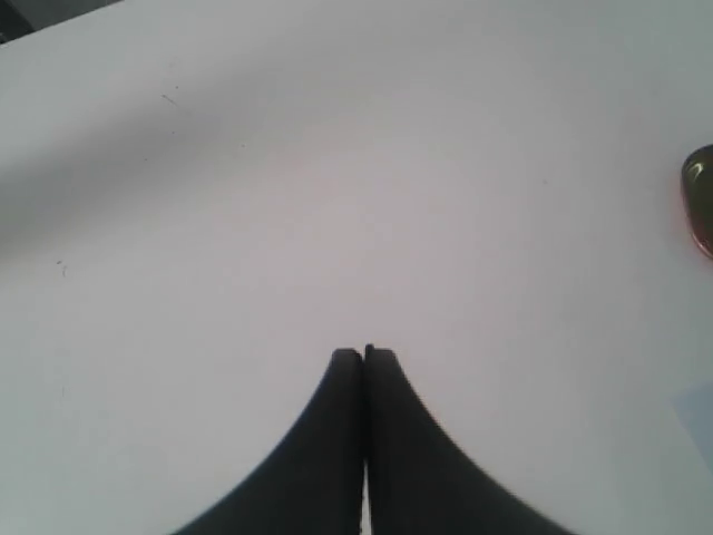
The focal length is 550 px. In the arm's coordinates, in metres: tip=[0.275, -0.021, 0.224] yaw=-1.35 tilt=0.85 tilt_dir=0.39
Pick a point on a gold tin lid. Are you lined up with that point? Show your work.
Gold tin lid: pixel (703, 200)
Where the gripper would land if lowered straight down: (432, 473)
Offset right in the image ≈ 0.176 m
Offset up in the image ≈ 0.152 m
Image right, in the arm's axes = (cos(yaw), sin(yaw)) = (cos(-1.35), sin(-1.35)) = (0.219, -0.976)
Image up, in the arm's axes = (-sin(yaw), cos(yaw)) = (0.976, 0.219)
Move = offset right · image right + offset up · image up = 0.176 · (0.219, -0.976) + 0.152 · (0.976, 0.219) = (0.187, -0.138) m
Target = tip + move = (0.275, -0.021) + (0.187, -0.138) = (0.462, -0.159) m
Distance to move = √(0.187² + (-0.138)²) = 0.232 m
Lined up (within 0.02 m)? 0.232 ≥ 0.02, so no
